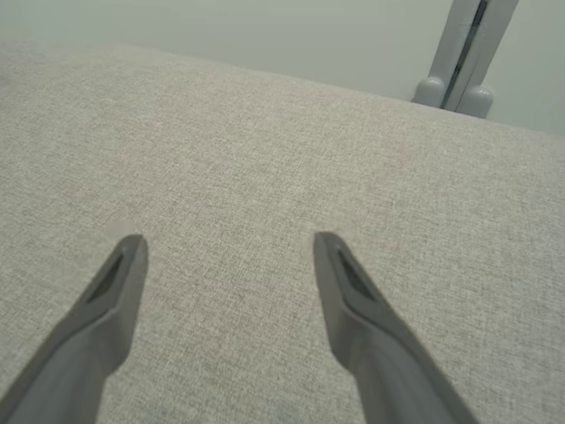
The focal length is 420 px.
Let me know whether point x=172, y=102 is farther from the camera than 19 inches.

no

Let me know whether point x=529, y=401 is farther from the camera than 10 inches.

no

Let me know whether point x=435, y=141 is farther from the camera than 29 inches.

no

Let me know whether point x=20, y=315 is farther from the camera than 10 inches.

no

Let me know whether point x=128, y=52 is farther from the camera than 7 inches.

yes

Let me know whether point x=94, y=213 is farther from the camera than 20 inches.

no

